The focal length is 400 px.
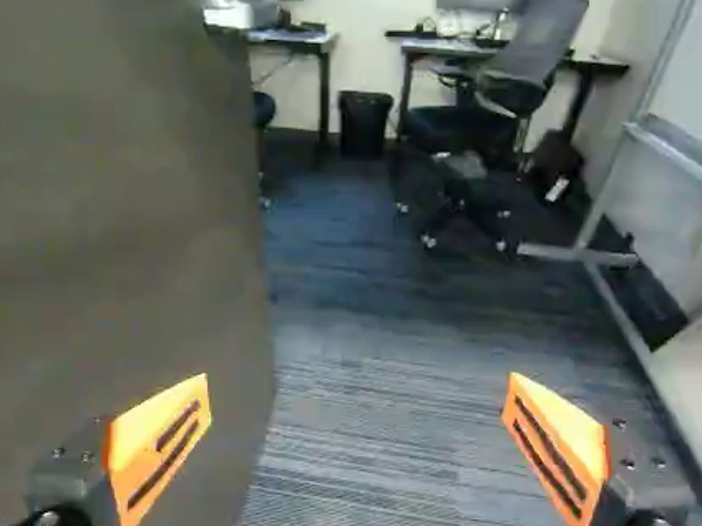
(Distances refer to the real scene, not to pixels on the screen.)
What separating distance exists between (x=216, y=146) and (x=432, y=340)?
3.567 ft

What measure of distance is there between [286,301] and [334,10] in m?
2.117

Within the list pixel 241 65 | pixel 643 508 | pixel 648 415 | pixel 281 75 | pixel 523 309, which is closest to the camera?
pixel 643 508

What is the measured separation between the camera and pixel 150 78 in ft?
1.436

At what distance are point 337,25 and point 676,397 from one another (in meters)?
2.755

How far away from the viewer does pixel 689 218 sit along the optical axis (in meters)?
1.581

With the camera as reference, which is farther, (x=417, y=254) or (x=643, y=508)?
(x=417, y=254)

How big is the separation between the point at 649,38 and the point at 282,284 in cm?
221.3

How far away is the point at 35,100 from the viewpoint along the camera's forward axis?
0.300 m

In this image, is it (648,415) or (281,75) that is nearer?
(648,415)

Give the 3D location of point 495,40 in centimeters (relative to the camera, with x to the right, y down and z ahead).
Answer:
(88.0, -135.5, 253.3)

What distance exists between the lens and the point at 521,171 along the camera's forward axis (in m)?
2.929

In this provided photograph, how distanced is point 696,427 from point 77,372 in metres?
1.531

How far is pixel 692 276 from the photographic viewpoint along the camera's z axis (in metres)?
1.507

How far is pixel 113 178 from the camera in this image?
394 millimetres

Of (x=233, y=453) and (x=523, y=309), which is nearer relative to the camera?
(x=233, y=453)

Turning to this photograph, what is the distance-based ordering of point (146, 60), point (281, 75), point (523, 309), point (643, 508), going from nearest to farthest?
point (643, 508) → point (146, 60) → point (523, 309) → point (281, 75)

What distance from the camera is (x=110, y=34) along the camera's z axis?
0.372m

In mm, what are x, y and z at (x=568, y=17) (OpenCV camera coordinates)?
(846, -955, 1615)

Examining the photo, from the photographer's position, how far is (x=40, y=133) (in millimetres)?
307

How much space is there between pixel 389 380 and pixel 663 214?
4.771ft

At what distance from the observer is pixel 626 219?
2026 millimetres

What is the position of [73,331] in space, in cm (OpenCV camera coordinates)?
(-25.5, 6.2, 35.6)
